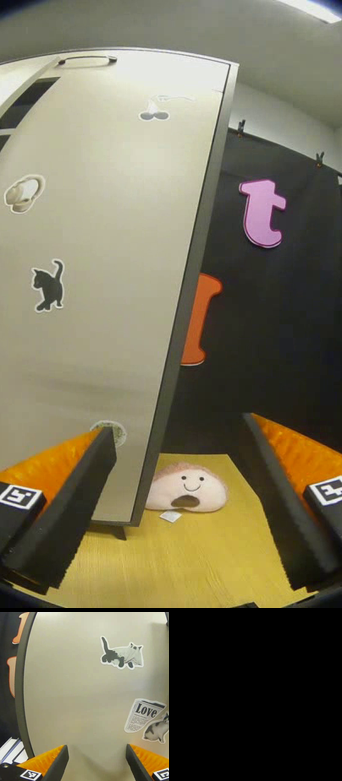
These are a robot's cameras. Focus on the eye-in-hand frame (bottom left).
Prompt: How far from the camera would you say pixel (28,622) is?
Response: around 164 millimetres

Prompt: From the camera's point of view, is pixel (58,643) more than 300 millimetres away? Reply YES or NO.
Response: NO

Prompt: From where the camera is, is pixel (15,646) the more distant one compared to pixel (97,707)? Reply YES or NO.
Response: YES

